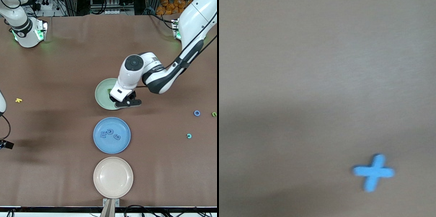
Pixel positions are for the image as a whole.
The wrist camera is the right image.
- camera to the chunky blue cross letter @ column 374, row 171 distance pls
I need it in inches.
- 10.7in or so.
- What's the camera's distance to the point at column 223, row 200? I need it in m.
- Depth: 0.266m.
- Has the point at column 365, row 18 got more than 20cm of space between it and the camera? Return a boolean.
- True
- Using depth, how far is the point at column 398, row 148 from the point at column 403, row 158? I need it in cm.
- I get 1.2cm.
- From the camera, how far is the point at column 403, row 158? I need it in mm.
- About 280mm.
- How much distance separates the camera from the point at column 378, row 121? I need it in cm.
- I'd say 27.6cm.
